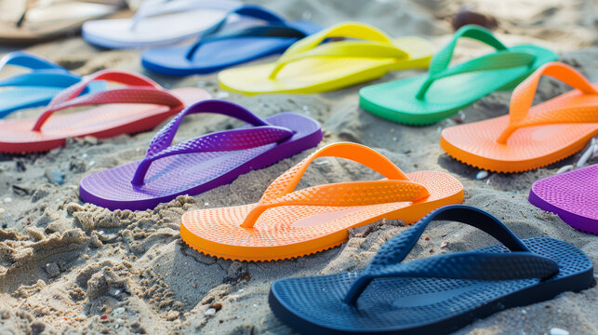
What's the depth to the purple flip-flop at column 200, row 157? 786 mm, roughly.
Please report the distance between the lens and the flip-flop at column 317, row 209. Roughly 695 mm from the viewpoint.
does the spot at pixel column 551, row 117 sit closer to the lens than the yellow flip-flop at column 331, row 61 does yes
